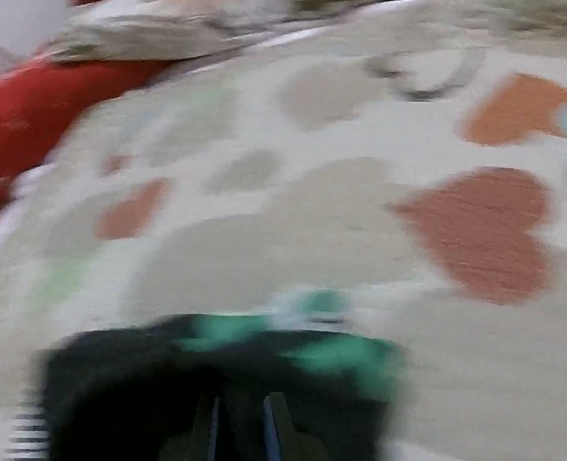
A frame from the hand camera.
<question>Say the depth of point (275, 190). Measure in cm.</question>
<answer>28.2 cm.</answer>
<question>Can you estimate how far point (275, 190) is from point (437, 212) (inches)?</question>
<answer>4.7 in.</answer>
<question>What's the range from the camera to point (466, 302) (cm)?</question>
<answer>17.1 cm.</answer>
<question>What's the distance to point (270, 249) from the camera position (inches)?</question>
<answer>9.5 in.</answer>
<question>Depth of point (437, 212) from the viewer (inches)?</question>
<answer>8.3 in.</answer>
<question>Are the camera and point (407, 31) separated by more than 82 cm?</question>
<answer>No.</answer>
